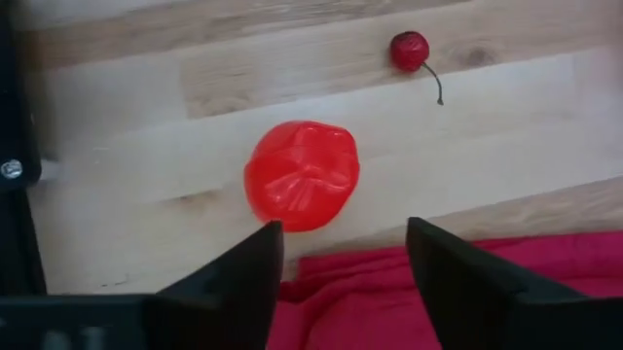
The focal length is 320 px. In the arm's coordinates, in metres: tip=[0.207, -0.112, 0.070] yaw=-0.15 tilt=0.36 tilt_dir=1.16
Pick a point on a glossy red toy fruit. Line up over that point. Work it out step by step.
Glossy red toy fruit: pixel (302, 169)
Spot straight below the gripper: (329, 219)
Error right in the picture ≈ -0.012 m
Error up in the picture ≈ 0.022 m
Picture right, in the arm's axes = (cos(yaw), sin(yaw)) = (cos(-0.15), sin(-0.15)) = (0.989, -0.149)
Picture up, in the arm's axes = (-sin(yaw), cos(yaw)) = (0.149, 0.989)
Move = error right × picture right + error up × picture up = -0.012 × (0.989, -0.149) + 0.022 × (0.149, 0.989) = (-0.009, 0.024) m
New position = tip + move = (0.207, -0.112) + (-0.009, 0.024) = (0.198, -0.088) m
Length of the move = √((-0.009)² + 0.024²) = 0.026 m
Lined up already (within 0.02 m)? 0.026 ≥ 0.02, so no
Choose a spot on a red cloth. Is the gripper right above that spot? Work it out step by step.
Red cloth: pixel (348, 306)
Spot straight below the gripper: (329, 219)
Error right in the picture ≈ 0.016 m
Error up in the picture ≈ -0.055 m
Picture right, in the arm's axes = (cos(yaw), sin(yaw)) = (cos(-0.15), sin(-0.15)) = (0.989, -0.149)
Picture up, in the arm's axes = (-sin(yaw), cos(yaw)) = (0.149, 0.989)
Move = error right × picture right + error up × picture up = 0.016 × (0.989, -0.149) + (-0.055) × (0.149, 0.989) = (0.008, -0.057) m
New position = tip + move = (0.207, -0.112) + (0.008, -0.057) = (0.215, -0.169) m
Length of the move = √(0.008² + (-0.057)²) = 0.058 m
Lined up (within 0.02 m)? 0.058 ≥ 0.02, so no
